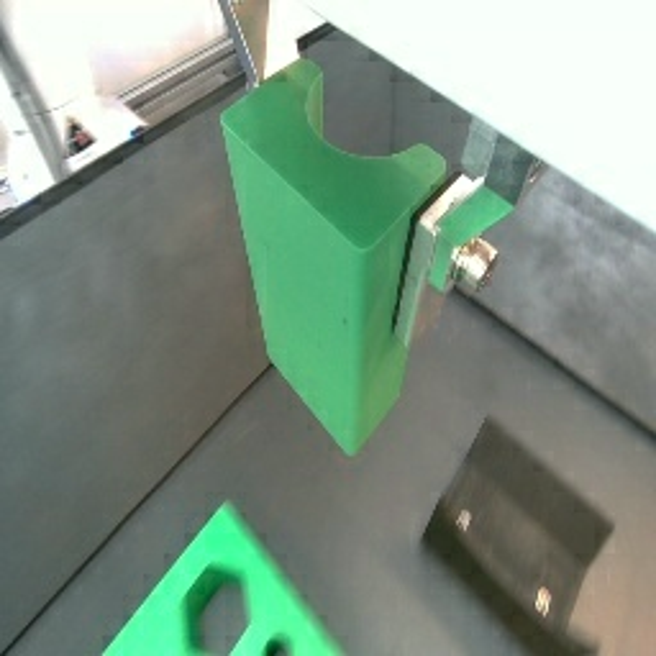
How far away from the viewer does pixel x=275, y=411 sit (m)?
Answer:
0.430 m
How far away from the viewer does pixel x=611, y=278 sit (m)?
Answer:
0.426 m
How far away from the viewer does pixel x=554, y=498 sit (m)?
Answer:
0.356 m
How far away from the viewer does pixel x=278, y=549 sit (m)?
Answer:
0.363 m
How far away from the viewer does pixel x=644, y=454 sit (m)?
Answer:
0.404 m
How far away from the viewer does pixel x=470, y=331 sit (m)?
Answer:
0.481 m
